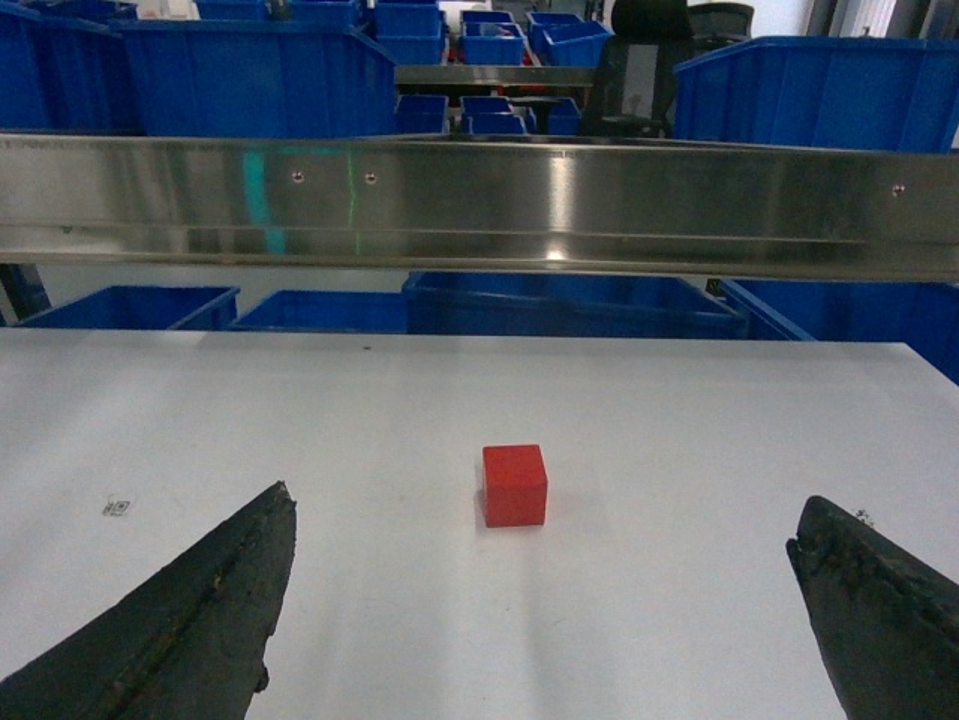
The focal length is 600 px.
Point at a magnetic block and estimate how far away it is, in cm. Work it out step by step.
Pixel: (513, 483)
Opposite edges: (515, 444), (515, 527)
Apparent size = 527 - 444 = 83 px
True size ~ 4.9 cm
Depth = focal length * true size / apparent size = 600 * 4.9 / 83 = 35.4 cm
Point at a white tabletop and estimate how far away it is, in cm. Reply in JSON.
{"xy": [719, 452], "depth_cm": 43.5}
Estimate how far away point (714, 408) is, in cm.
48.5
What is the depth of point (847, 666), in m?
0.085
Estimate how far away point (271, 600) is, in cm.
9.0
